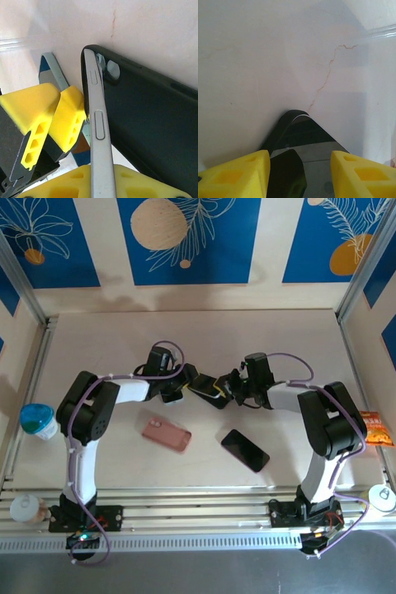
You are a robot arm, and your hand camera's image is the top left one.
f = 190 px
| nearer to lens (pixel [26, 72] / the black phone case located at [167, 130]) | black phone case located at [167, 130] |
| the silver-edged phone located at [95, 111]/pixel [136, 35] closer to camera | silver-edged phone located at [95, 111] |
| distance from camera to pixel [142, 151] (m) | 0.128 |
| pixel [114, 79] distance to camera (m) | 0.130 |
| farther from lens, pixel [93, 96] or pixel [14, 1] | pixel [14, 1] |
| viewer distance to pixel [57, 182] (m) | 0.073 |
